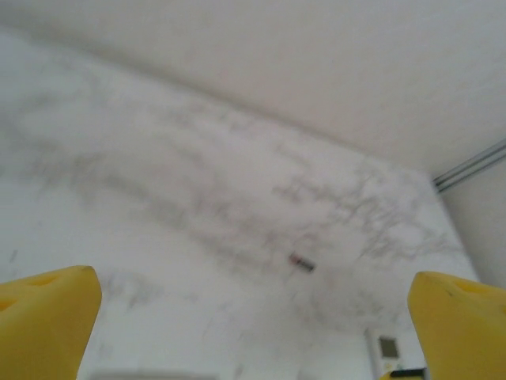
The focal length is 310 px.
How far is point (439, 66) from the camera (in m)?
0.549
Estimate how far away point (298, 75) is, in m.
0.543
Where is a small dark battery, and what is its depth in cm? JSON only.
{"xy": [301, 263], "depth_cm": 46.6}
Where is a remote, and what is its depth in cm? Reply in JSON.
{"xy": [387, 347], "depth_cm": 46.4}
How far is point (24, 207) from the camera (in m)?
0.320
